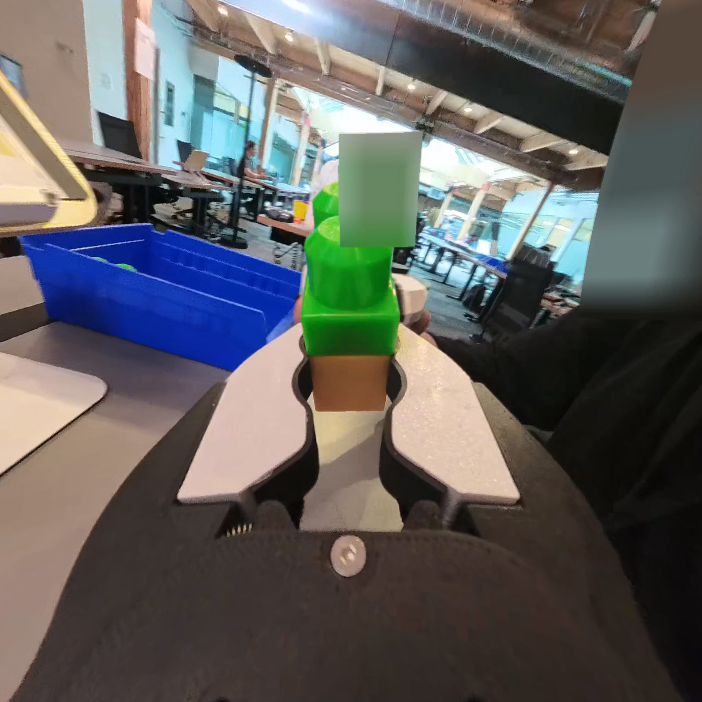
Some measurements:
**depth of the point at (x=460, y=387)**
Depth: 90 millimetres.

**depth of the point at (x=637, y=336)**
Depth: 313 millimetres.

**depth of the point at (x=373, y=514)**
Depth: 273 millimetres.

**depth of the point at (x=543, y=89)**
Depth: 3249 millimetres.

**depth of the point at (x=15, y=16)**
Depth: 4290 millimetres.

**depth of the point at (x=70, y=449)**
Depth: 241 millimetres.

